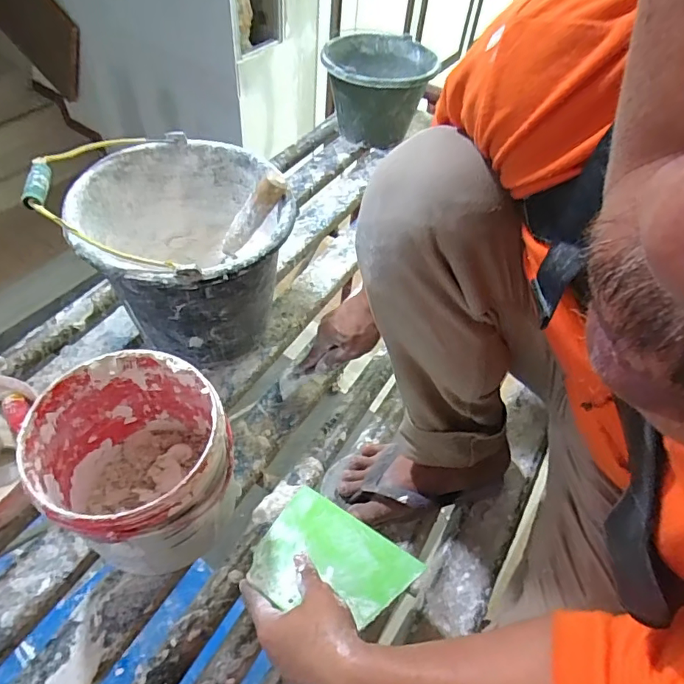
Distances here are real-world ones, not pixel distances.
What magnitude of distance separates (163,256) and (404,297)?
52.3 cm

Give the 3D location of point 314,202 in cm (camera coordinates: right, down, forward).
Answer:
(-5.6, -28.4, 101.5)

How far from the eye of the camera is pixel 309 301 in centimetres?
83.7

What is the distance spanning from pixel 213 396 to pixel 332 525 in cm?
20.5

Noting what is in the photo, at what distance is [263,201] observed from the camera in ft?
2.083

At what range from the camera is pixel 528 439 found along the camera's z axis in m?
0.720

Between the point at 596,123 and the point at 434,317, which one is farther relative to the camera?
the point at 434,317

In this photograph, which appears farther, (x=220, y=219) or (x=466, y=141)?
(x=220, y=219)

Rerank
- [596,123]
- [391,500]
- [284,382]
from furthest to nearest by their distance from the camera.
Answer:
[284,382], [391,500], [596,123]

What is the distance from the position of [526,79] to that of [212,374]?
57.4 cm

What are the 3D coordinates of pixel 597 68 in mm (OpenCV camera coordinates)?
(124, -132, 241)

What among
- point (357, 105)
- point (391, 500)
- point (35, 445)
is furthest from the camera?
point (357, 105)

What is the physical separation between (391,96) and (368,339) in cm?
63.3

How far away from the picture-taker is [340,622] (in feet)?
1.419

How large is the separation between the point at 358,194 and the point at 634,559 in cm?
86.7

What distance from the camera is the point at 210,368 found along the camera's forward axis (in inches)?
28.75

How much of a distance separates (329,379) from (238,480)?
0.198 m

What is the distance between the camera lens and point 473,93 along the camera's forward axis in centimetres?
32.0

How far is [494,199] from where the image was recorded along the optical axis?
1.102ft

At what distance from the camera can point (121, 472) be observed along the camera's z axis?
61.4 centimetres

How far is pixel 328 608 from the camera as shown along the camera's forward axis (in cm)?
44.6

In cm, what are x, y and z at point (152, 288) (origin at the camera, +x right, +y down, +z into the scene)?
(-21.1, -5.9, 55.3)

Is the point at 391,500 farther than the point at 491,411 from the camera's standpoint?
Yes
